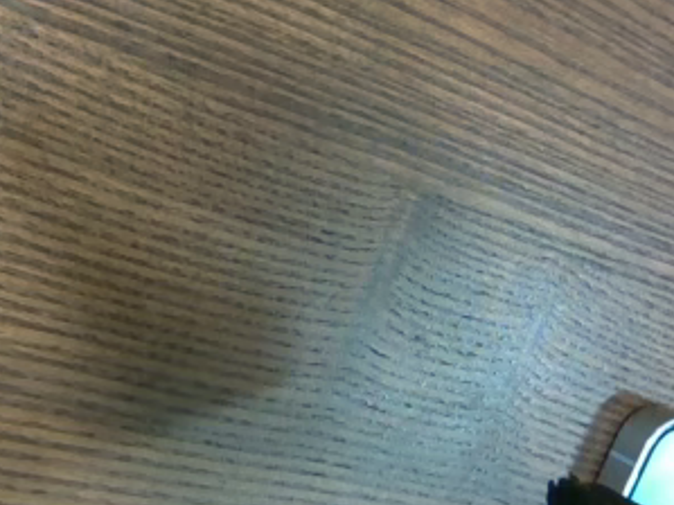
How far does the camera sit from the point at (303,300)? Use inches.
4.7in.
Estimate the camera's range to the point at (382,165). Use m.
0.122m.
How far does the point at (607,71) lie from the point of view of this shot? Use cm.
14.3cm.
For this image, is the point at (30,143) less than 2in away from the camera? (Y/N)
N.
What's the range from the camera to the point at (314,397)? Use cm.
12.3cm.
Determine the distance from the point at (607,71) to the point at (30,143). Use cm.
10.4cm.
